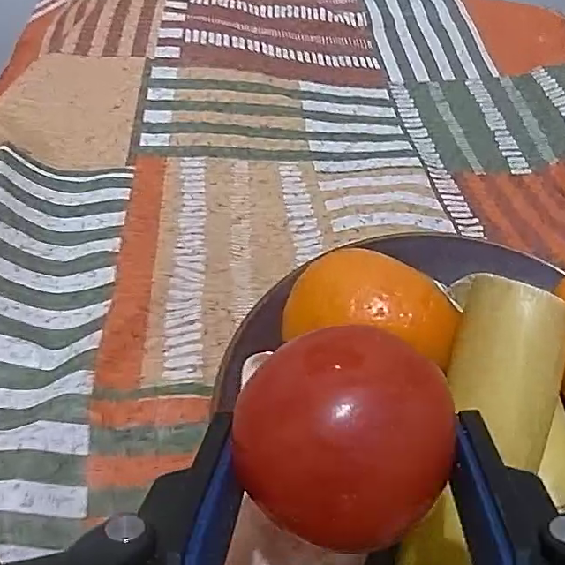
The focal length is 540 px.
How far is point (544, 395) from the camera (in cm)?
15.1
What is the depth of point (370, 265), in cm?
18.2
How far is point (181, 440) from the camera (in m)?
0.19
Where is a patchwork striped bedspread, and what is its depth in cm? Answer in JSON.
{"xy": [3, 357], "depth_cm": 19.9}
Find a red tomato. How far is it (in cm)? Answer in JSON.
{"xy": [346, 425], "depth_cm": 9.3}
